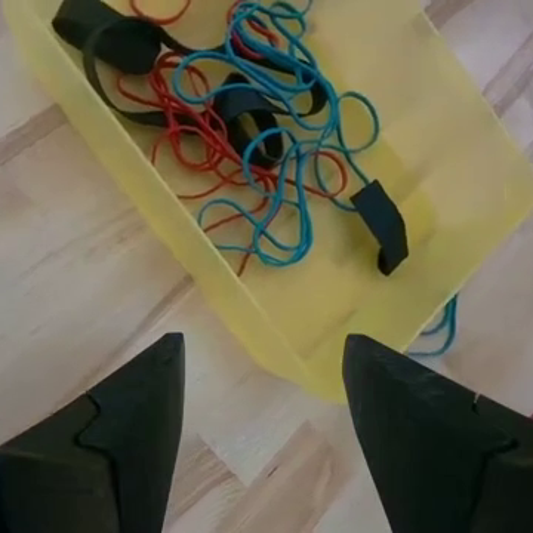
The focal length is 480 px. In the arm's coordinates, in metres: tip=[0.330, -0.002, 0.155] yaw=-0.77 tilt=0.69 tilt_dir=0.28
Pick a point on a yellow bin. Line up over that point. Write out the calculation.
Yellow bin: at (447, 163)
Spot straight below the gripper: (133, 373)
Gap right in the image ≈ 0.200 m
Gap up in the image ≈ 0.138 m
Image right, in the arm's axes = (cos(yaw), sin(yaw)) = (cos(-0.77), sin(-0.77)) = (0.718, -0.696)
Image up, in the arm's axes = (-sin(yaw), cos(yaw)) = (0.696, 0.718)
Move = gap right * image right + gap up * image up = 0.200 * (0.718, -0.696) + 0.138 * (0.696, 0.718) = (0.240, -0.040) m
Goal = tip + move = (0.330, -0.002) + (0.240, -0.040) = (0.570, -0.042) m
Distance to move = sqrt(0.240^2 + (-0.040)^2) = 0.243 m
Lined up to begin with (within 0.02 m)? 0.243 >= 0.02, so no
